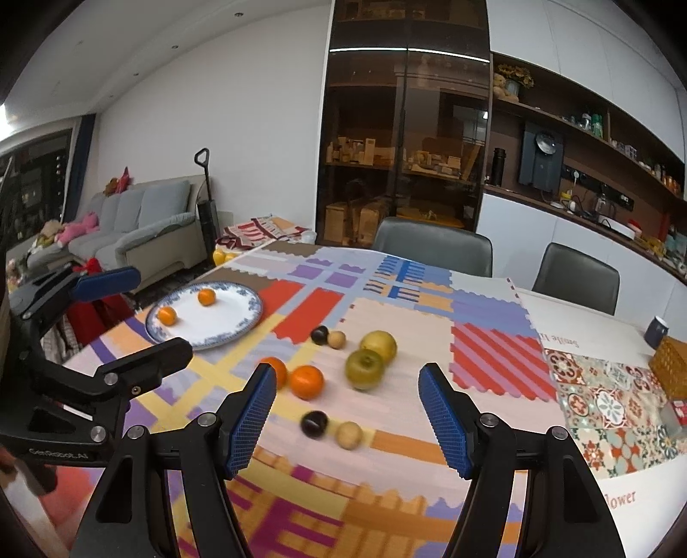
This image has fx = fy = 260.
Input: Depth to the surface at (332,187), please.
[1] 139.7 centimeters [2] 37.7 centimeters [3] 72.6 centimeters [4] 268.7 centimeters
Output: [1]
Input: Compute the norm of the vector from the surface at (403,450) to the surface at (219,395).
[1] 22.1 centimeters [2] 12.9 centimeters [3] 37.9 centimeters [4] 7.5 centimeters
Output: [1]
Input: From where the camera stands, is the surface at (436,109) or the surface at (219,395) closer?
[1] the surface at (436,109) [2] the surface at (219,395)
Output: [2]
